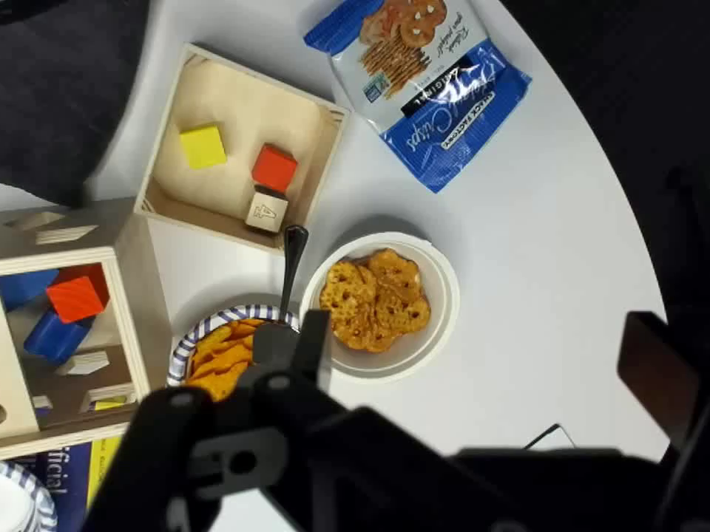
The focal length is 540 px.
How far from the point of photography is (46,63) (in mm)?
403

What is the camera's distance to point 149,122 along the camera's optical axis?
45.7 centimetres

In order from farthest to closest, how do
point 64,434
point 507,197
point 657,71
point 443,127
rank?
1. point 657,71
2. point 507,197
3. point 443,127
4. point 64,434

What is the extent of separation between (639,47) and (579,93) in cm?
17.4

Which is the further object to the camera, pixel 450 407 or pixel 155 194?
pixel 450 407

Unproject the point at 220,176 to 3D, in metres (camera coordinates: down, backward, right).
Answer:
(-0.078, -0.479, -0.117)

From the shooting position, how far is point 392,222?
0.536m

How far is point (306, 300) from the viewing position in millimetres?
491

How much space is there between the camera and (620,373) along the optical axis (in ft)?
0.517

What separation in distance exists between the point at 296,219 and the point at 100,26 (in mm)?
204

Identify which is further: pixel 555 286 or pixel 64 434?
pixel 555 286

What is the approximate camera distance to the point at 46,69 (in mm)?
405

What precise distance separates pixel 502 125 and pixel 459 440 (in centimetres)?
36.9

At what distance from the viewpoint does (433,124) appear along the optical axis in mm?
488

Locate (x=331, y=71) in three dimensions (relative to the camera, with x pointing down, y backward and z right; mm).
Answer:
(-170, -475, -20)

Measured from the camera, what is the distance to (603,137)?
1332 mm

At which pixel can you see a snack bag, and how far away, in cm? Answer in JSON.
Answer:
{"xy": [421, 91], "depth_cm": 48.2}

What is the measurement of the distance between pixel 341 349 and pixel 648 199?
1219mm
